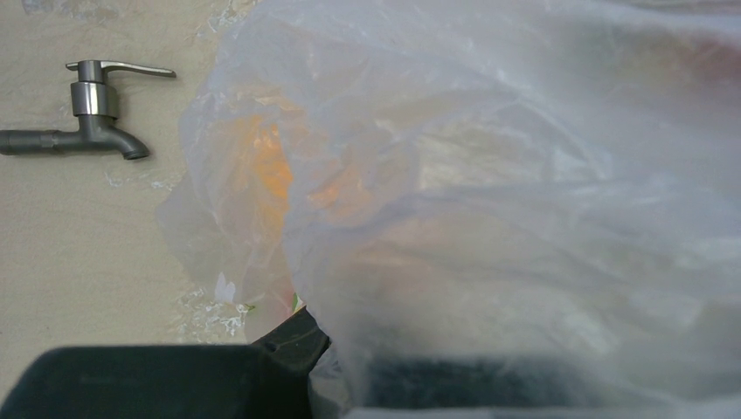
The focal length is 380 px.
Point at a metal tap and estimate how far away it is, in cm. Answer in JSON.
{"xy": [99, 137], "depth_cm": 29.1}
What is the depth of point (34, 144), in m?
0.287
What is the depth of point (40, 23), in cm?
30.7
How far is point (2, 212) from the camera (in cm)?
29.6
